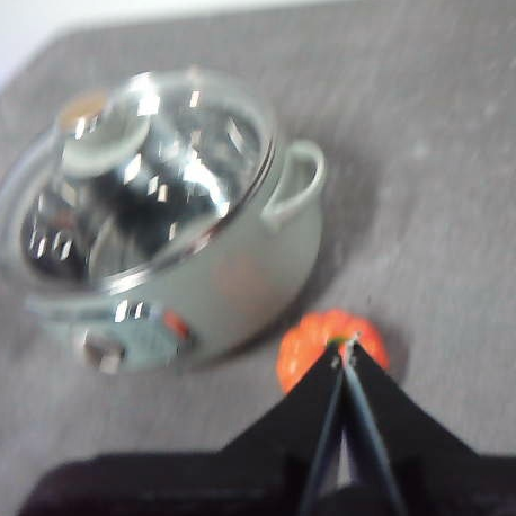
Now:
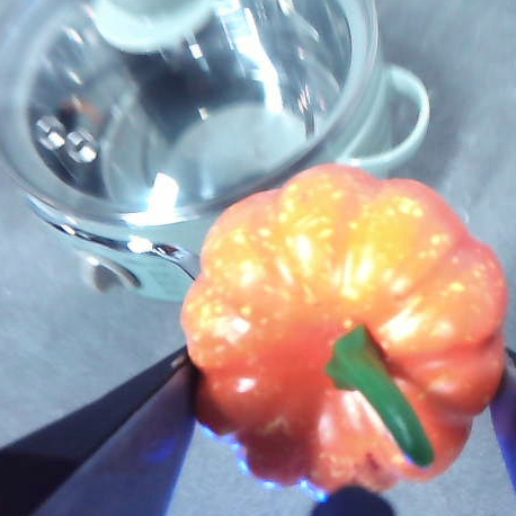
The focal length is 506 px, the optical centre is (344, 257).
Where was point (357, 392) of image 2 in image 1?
moved
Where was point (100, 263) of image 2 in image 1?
[89, 336]
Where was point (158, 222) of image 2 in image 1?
[129, 281]
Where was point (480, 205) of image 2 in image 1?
[406, 237]
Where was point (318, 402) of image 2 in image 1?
moved
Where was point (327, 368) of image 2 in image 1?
moved
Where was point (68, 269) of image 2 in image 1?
[69, 381]
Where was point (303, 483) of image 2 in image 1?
moved
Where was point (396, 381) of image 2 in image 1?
moved
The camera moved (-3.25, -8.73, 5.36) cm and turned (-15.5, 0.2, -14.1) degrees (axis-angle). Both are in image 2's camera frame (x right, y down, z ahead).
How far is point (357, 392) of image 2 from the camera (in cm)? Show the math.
Same point in image 1: it moved, so can't triangulate
Estimated depth ~ 9.8 cm
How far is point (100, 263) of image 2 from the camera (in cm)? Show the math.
Same point in image 1: (89, 336)
Lens distortion: small
Corrected for the turn = (89, 336) rotated by (15.5, -0.2, 14.1) degrees = (89, 134)
Parallax in y = 134 - 263 = -129 px
Pixels from centre = 134 - 257 = -123 px
Depth = (focal length * move down - pixels from centre * move ahead) / parallax = (506 * (-8.73) - (-123) * 5.36) / (-129) = (-4417.38 - (-659.28)) / (-129) = -3758.1 / (-129) = 29.1 cm
